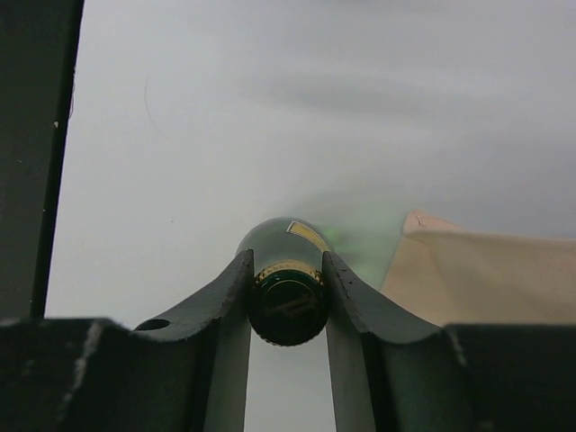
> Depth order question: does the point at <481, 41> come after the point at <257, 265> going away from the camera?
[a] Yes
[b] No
[a] Yes
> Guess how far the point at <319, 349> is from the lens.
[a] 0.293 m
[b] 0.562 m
[a] 0.293 m
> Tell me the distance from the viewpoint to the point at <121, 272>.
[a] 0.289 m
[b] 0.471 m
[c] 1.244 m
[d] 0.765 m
[a] 0.289 m
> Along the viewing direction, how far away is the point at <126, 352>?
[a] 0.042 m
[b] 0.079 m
[a] 0.042 m
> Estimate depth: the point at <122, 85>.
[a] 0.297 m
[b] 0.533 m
[a] 0.297 m
